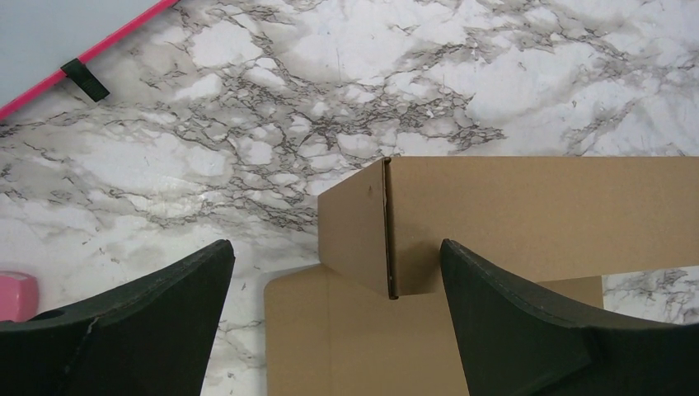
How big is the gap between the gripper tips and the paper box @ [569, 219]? about 4.5 inches
